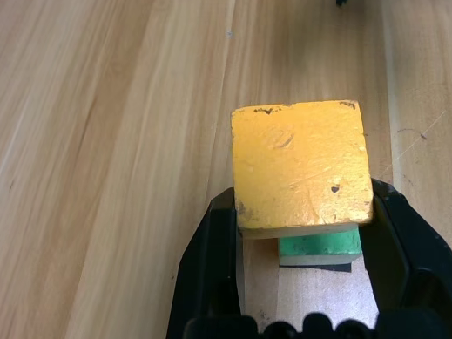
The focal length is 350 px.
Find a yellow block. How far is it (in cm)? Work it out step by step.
Position in the image: (301, 176)
Edges: (234, 174), (368, 163)
Apparent span = sqrt((368 - 234)^2 + (174 - 163)^2) = 134 px
Physical span: about 4.5 cm
Depth = focal length * physical span / apparent span = 350 * 4.5 / 134 = 11.8 cm
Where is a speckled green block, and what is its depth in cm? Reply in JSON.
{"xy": [340, 247], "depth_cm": 16.0}
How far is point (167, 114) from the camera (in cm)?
28.4
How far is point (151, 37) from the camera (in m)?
0.310
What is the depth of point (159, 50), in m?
0.306
